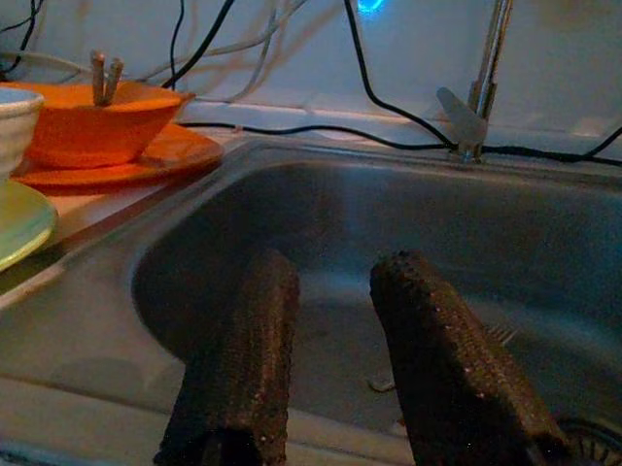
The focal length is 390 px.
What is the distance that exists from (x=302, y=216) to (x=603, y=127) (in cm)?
36.6

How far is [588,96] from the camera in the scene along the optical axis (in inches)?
17.34

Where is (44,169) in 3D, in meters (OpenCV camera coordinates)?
(-0.212, -0.048, 0.306)

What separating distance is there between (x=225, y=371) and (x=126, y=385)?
0.261ft

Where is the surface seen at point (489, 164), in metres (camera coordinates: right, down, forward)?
(0.194, -0.072, 0.426)

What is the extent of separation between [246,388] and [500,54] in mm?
445

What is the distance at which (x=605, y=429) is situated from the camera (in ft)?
1.122

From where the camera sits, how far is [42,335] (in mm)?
140

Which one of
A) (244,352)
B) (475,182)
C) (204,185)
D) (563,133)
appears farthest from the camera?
(563,133)

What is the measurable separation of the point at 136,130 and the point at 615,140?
0.512 m

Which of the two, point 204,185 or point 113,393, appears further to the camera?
point 204,185

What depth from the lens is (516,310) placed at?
1.413ft

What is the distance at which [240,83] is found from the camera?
1.666 ft

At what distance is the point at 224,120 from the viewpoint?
20.25 inches

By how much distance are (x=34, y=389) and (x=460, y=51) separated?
0.483 m

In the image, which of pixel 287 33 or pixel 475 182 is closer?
pixel 475 182

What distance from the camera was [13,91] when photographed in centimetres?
21.8

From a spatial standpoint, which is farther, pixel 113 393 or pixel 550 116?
pixel 550 116

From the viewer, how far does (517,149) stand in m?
0.468

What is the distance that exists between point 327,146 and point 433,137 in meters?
0.131

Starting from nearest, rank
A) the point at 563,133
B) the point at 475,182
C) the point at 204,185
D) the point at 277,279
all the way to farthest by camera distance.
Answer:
1. the point at 277,279
2. the point at 204,185
3. the point at 475,182
4. the point at 563,133

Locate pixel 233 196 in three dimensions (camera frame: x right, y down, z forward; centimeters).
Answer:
(-6.8, -2.9, 33.9)

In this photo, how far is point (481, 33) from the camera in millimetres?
431
